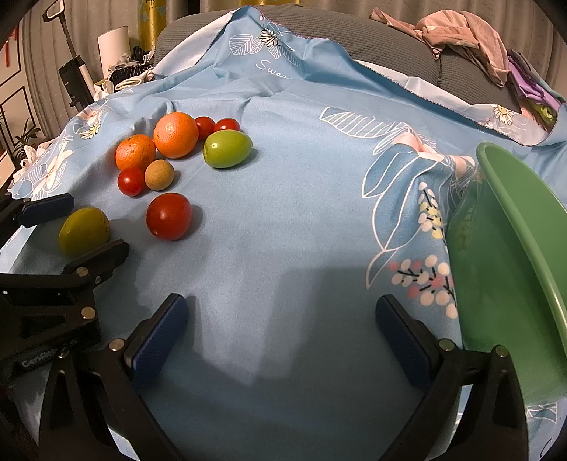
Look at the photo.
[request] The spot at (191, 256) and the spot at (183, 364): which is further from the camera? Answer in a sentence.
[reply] Of the pair the spot at (191, 256) and the spot at (183, 364), the one farther out is the spot at (191, 256).
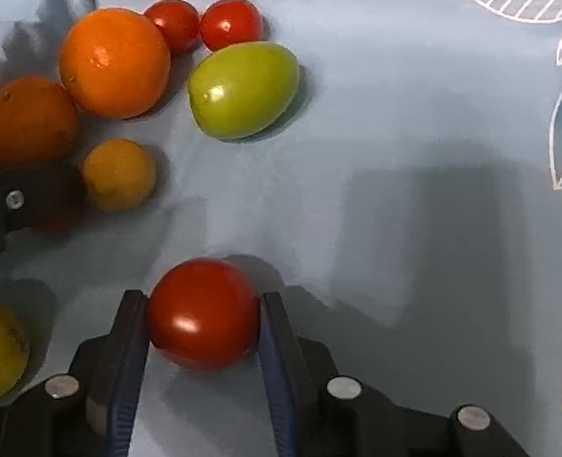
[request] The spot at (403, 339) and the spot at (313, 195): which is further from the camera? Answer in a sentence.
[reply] Of the pair the spot at (403, 339) and the spot at (313, 195), the one farther out is the spot at (313, 195).
